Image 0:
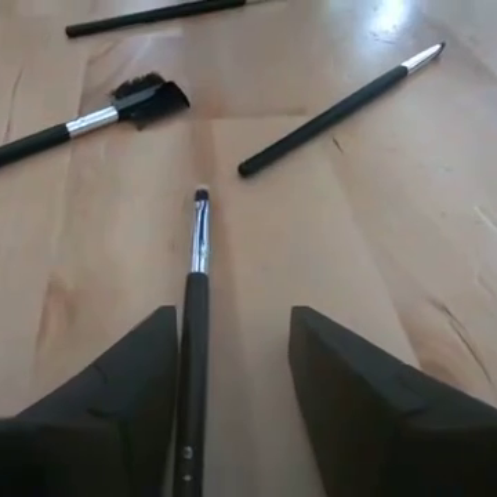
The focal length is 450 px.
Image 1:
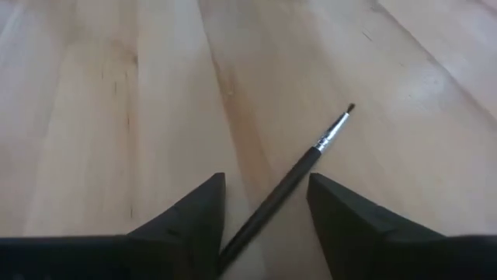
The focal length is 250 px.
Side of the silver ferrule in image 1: right.
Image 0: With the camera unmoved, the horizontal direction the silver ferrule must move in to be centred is right.
